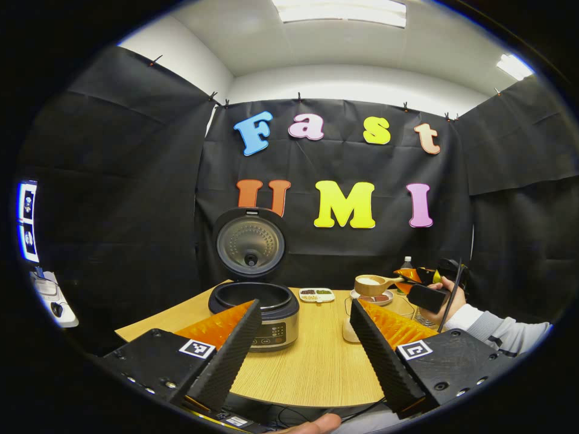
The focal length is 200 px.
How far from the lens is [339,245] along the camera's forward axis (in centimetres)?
104.0

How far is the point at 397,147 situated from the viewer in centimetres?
103.4

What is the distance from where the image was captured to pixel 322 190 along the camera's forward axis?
1.092m

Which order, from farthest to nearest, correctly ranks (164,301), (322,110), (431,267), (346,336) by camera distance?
(322,110) → (431,267) → (164,301) → (346,336)

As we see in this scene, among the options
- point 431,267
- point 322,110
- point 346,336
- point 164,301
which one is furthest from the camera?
point 322,110

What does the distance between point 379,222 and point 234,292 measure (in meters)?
0.874

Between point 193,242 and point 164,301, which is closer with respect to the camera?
point 164,301

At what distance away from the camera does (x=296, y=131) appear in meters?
1.130

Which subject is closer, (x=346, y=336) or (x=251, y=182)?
(x=346, y=336)

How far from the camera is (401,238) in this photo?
969 mm

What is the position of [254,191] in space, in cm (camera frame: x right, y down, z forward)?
(-20.8, -16.7, 111.9)

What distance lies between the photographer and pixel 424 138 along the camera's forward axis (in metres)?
0.978

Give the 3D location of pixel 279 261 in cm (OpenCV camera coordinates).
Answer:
(-3.2, 15.2, 56.0)

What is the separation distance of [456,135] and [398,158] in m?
0.644

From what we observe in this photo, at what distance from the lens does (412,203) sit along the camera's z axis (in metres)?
0.966

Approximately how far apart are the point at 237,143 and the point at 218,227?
0.895 metres

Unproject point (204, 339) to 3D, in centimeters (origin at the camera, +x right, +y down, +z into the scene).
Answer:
(-5.4, 8.0, 8.3)

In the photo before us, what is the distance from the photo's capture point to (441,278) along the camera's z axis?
292 mm

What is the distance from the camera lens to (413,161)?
990 mm

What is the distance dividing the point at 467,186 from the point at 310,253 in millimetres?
1193

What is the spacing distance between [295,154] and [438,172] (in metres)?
0.936

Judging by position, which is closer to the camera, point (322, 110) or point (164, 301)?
point (164, 301)

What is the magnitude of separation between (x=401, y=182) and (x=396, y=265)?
572 mm
